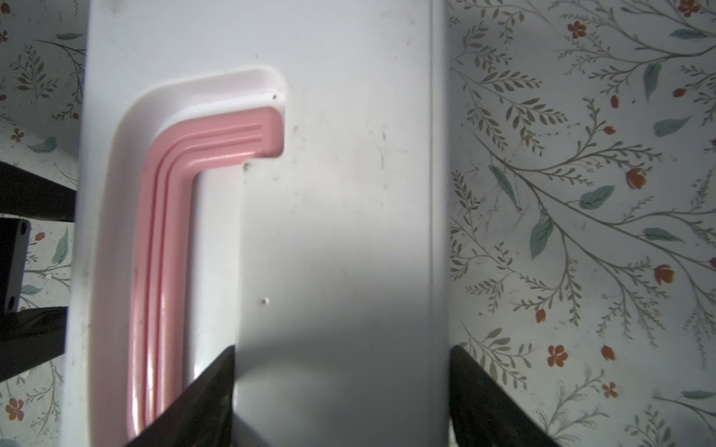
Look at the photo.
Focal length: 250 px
How far do the fingertips need to slide left or right to match up with the pink handle? Reply in plain English.
Approximately 52 millimeters left.
From the gripper's perspective, how far above or below its aim is the pink handle? Reply in plain English.
Roughly 69 millimeters up.
Tell me the distance from the viewpoint to the pink handle. Reply in plain English.
I'd estimate 92 millimeters.
